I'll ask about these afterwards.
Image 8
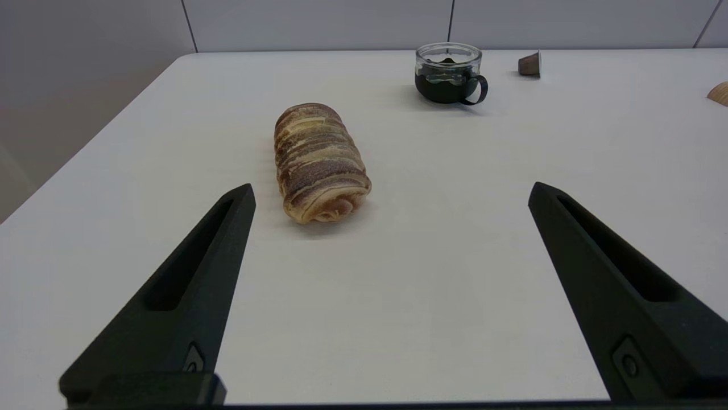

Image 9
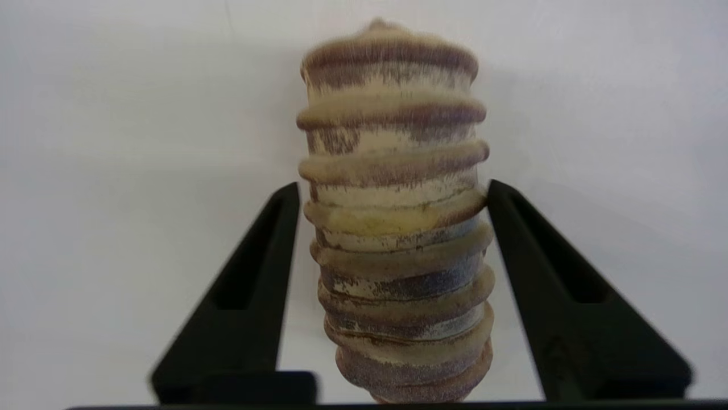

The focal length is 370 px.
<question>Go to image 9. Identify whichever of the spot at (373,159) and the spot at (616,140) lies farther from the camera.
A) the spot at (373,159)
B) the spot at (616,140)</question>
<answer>B)</answer>
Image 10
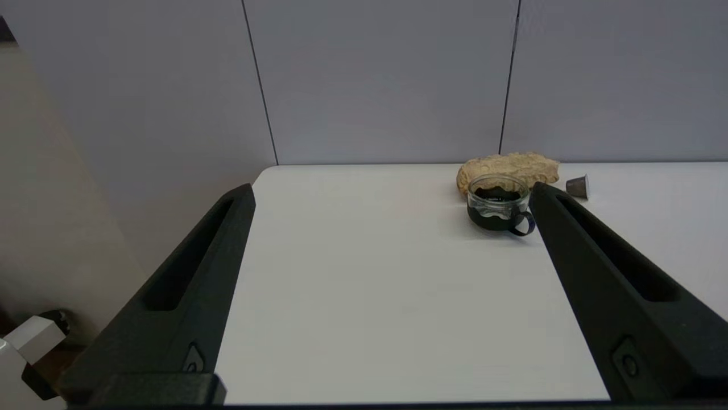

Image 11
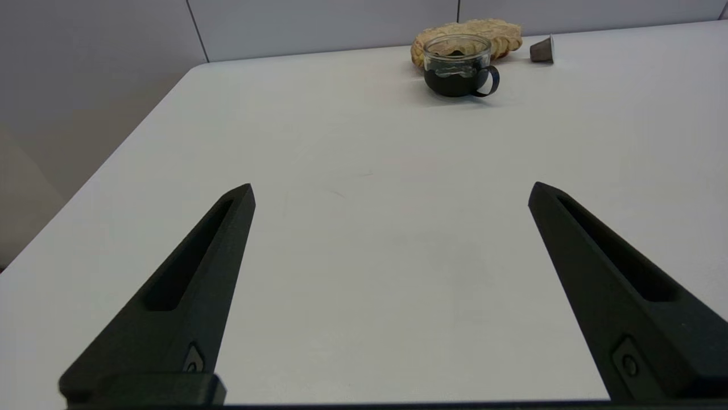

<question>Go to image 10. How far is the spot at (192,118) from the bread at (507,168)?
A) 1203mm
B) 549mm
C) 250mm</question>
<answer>B)</answer>
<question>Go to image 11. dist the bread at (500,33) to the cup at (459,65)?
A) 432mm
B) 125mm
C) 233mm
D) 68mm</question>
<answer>B)</answer>
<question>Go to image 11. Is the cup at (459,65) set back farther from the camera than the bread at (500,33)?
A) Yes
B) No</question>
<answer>B)</answer>
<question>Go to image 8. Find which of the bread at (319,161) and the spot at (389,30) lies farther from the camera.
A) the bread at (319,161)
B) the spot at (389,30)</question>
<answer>B)</answer>
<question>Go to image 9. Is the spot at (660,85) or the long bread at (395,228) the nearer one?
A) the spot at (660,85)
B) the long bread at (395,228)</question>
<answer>B)</answer>
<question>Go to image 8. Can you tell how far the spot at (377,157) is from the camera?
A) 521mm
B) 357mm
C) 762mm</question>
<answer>B)</answer>
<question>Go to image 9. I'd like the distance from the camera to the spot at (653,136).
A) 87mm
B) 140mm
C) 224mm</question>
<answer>B)</answer>
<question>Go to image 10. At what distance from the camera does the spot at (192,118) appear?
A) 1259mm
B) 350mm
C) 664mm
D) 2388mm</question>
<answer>C)</answer>
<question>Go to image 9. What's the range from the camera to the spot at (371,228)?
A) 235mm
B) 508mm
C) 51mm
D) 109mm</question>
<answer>D)</answer>
